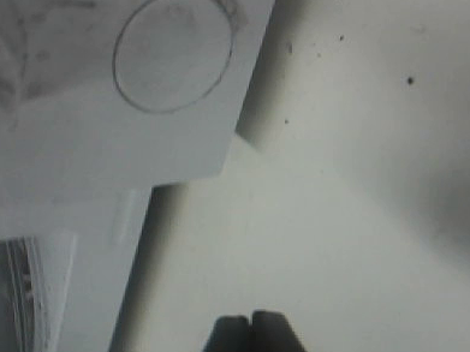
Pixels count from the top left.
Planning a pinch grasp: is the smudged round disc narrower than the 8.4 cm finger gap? Yes.
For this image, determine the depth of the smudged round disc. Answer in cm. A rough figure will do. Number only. 16
